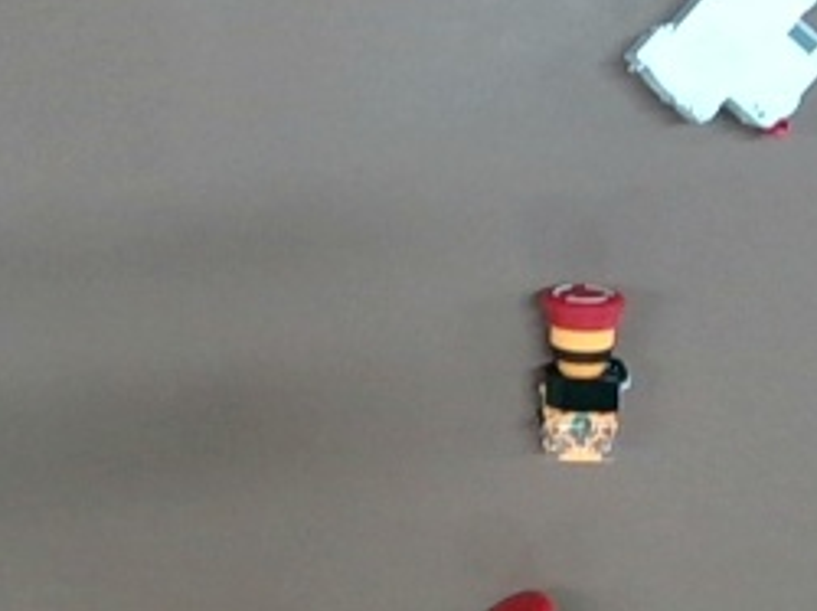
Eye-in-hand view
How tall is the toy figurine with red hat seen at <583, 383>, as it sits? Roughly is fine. 3 cm.
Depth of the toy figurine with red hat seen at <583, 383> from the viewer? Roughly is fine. 58 cm.
